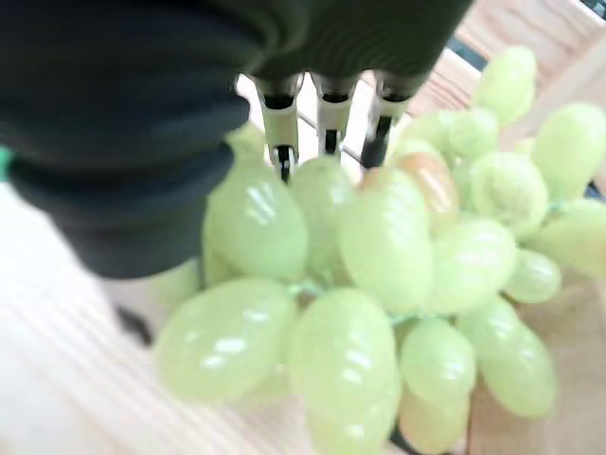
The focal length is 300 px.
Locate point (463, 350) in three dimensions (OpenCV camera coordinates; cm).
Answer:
(6.0, 3.7, 10.4)

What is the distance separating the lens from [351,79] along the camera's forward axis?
0.283ft

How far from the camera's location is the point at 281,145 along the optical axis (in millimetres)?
142

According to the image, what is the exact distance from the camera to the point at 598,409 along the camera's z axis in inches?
4.38

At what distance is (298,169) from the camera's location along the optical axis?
0.102 metres

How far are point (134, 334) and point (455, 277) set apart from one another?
0.101m

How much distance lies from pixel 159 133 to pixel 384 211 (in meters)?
0.060

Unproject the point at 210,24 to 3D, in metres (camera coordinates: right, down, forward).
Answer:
(-0.012, -0.032, 0.044)

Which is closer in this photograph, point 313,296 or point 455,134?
point 313,296

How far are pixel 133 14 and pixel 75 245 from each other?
1.77 inches

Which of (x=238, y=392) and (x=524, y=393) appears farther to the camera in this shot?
(x=524, y=393)

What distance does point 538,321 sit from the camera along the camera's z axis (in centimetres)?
13.8

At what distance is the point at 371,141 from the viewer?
0.137 meters

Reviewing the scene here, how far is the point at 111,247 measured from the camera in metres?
0.062

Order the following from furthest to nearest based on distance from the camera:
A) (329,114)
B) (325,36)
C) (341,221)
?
1. (329,114)
2. (341,221)
3. (325,36)

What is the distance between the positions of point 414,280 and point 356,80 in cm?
6.2

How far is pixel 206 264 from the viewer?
8.6 cm

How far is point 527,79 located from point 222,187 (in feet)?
0.554

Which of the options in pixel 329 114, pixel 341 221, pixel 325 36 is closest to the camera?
pixel 325 36

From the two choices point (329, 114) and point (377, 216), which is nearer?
point (377, 216)

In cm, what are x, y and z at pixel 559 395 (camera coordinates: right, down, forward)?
(11.3, 6.4, 12.5)

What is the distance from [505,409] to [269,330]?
13.0cm

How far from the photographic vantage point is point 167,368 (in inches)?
3.14
